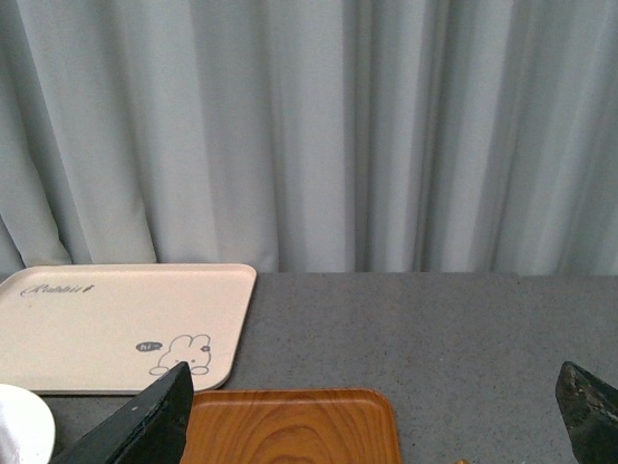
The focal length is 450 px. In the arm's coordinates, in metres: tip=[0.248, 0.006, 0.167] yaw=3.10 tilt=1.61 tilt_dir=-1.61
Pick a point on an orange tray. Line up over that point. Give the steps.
Orange tray: at (264, 448)
Where the gripper would land: below the picture
Error right in the picture ~ -0.078 m
Error up in the picture ~ 0.215 m
Picture right, in the arm's axes = (cos(yaw), sin(yaw)) = (cos(3.10), sin(3.10)) = (-0.999, 0.042)
Picture up, in the arm's axes = (-sin(yaw), cos(yaw)) = (-0.042, -0.999)
Move = error right * picture right + error up * picture up = -0.078 * (-0.999, 0.042) + 0.215 * (-0.042, -0.999) = (0.069, -0.218) m
Goal = tip + move = (0.248, 0.006) + (0.069, -0.218) = (0.317, -0.212) m
Length of the move = sqrt(0.069**2 + (-0.218)**2) = 0.229 m
Lined up before the move (within 0.02 m)? 0.229 >= 0.02, so no
